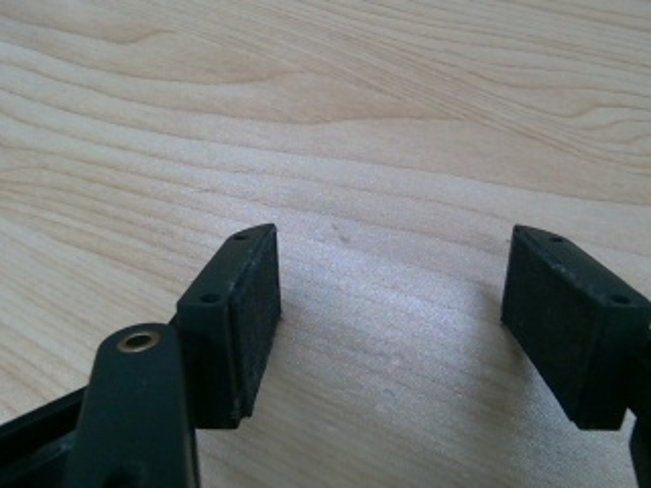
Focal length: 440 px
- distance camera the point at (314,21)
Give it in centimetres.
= 16.4
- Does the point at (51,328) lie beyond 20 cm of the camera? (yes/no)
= No
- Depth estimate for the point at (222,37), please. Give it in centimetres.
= 16.2
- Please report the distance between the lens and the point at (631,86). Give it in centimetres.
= 14.0
